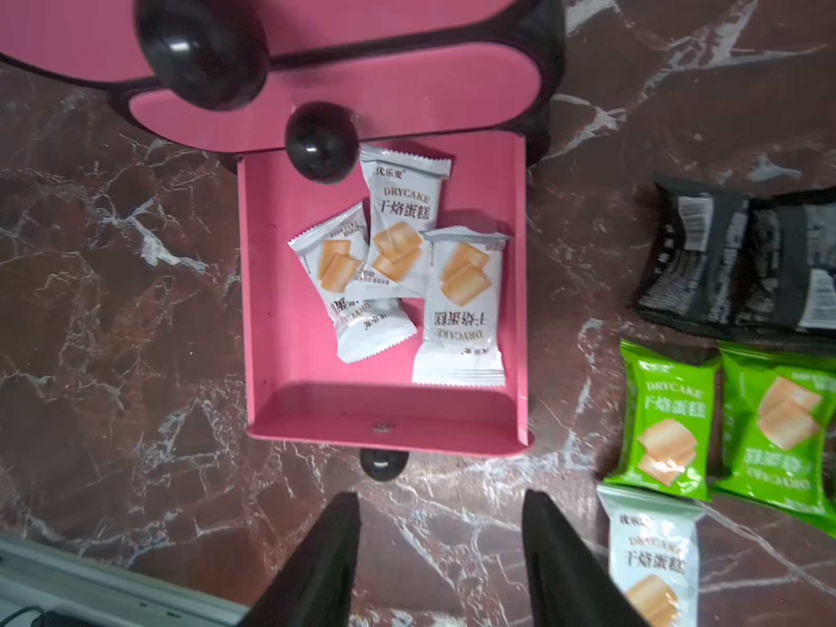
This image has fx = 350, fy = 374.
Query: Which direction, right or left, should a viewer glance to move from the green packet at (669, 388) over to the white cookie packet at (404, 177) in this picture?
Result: left
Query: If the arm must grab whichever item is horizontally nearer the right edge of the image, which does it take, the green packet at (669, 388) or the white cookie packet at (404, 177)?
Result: the green packet
